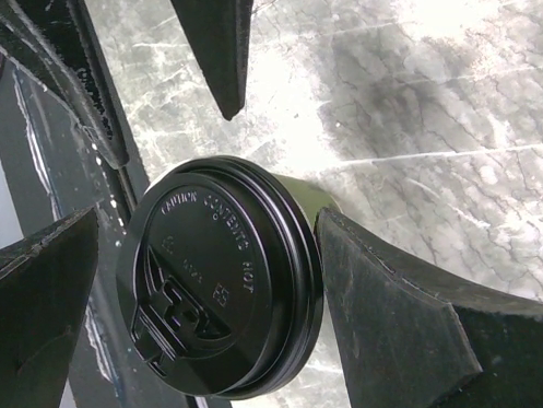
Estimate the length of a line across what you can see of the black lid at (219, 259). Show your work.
Physical span ≈ 8.6 cm
Opposite edges: (219, 158), (219, 395)
Span in pixels = 395 − 158 = 237 px
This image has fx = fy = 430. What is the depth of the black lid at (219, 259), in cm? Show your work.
Depth = focal length × physical span ÷ span in pixels = 430 × 8.6 ÷ 237 = 15.6 cm
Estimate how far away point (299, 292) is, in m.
0.14
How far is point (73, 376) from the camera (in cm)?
36.4
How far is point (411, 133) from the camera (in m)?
0.24
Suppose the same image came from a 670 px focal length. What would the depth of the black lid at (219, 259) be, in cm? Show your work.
Depth = focal length × physical span ÷ span in pixels = 670 × 8.6 ÷ 237 = 24.3 cm
